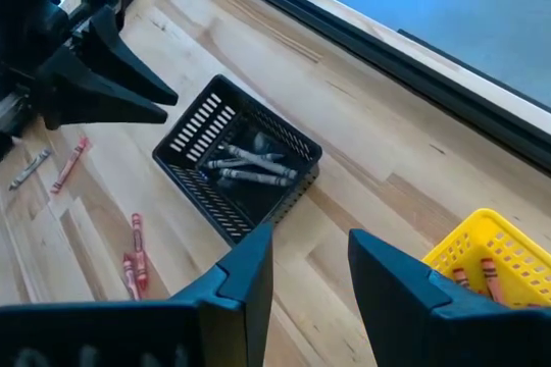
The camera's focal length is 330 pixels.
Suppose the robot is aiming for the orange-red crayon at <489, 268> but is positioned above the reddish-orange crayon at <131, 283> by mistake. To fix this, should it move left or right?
right
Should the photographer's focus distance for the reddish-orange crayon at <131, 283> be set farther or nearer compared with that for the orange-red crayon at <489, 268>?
farther
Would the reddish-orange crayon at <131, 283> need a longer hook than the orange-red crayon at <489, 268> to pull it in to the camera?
yes
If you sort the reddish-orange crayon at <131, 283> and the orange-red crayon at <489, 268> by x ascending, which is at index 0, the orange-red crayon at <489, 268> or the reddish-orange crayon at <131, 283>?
the reddish-orange crayon
